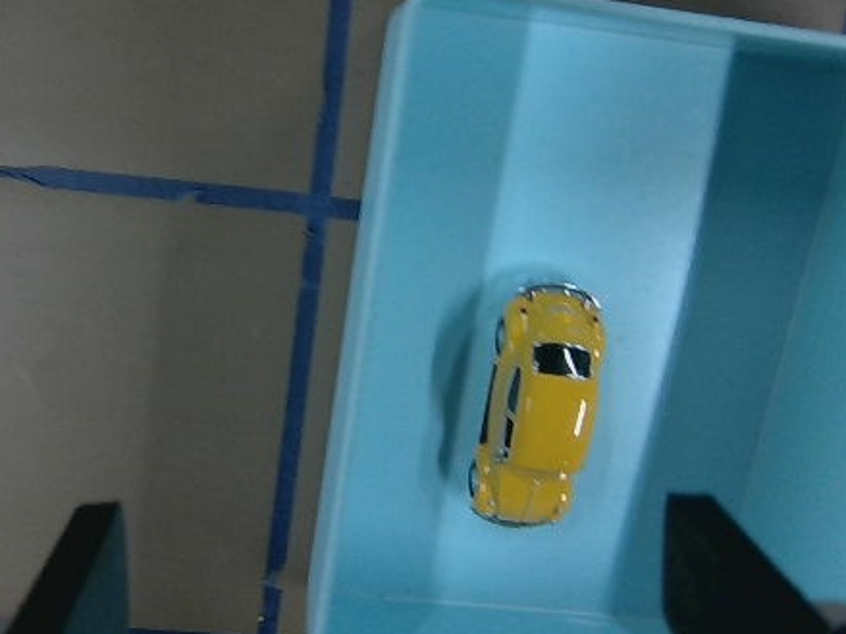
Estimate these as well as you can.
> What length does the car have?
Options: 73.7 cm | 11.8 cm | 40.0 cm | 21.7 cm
11.8 cm
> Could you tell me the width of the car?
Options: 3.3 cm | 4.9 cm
4.9 cm
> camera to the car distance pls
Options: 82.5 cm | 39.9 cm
39.9 cm
